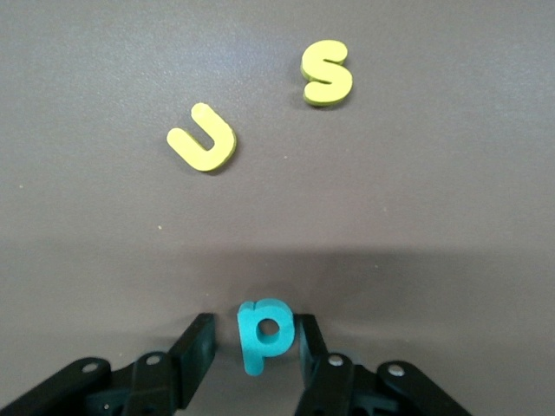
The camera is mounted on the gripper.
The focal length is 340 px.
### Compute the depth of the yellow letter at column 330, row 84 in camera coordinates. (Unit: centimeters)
Looks like 13.7 centimeters.

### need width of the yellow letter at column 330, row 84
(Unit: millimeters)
Best guess: 18 millimeters.

